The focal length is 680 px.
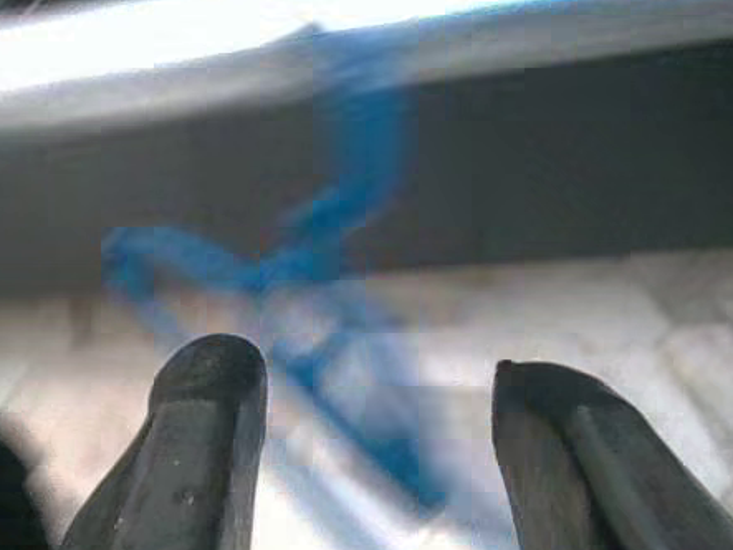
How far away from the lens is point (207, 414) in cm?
7.0

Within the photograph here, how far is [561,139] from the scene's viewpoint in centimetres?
86.1

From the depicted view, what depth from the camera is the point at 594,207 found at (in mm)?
932

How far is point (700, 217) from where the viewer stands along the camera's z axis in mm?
951

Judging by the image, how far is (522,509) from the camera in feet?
0.289

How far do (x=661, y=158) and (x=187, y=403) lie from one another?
0.923 metres

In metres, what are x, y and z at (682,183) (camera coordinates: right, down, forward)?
(0.415, -0.120, 0.914)

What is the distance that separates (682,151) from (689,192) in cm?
6.8

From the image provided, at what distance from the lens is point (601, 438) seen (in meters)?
0.073

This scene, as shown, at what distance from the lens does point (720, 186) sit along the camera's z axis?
3.021 ft

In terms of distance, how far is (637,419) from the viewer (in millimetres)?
77

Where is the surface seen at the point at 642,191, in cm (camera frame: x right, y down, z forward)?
(36.6, -11.1, 92.0)

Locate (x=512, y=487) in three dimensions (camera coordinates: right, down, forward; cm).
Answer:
(2.0, 3.0, 9.4)

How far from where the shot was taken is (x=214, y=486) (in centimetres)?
6.1
